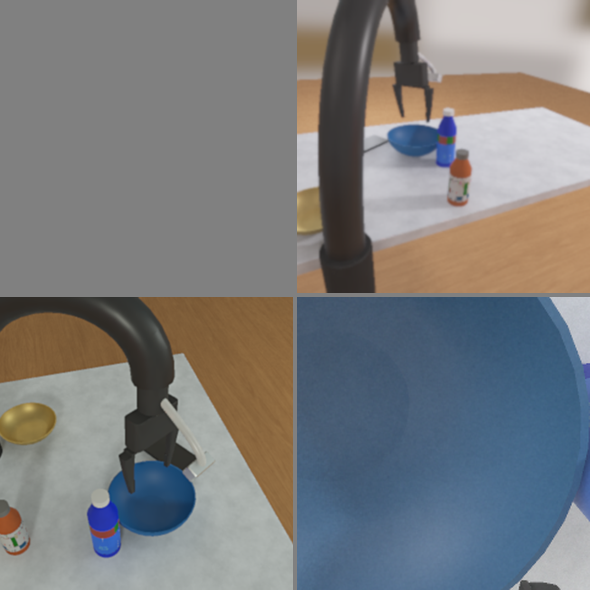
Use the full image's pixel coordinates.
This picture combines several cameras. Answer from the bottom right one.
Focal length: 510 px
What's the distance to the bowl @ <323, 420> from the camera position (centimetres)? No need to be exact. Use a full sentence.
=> The bowl @ <323, 420> sits 22 centimetres from the camera.
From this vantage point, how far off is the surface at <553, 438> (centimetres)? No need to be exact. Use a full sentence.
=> In this image, the depth of the surface at <553, 438> is roughly 20 centimetres.
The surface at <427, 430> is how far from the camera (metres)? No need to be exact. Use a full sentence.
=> The estimated depth of the surface at <427, 430> from the camera is 0.23 metres.
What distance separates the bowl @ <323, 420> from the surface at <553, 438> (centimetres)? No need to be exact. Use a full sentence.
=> The distance from the bowl @ <323, 420> to the surface at <553, 438> is 10 centimetres.
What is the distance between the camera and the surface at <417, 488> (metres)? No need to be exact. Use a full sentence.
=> The surface at <417, 488> appears at a camera distance of 0.24 metres.
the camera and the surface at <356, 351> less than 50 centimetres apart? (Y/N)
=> Y.
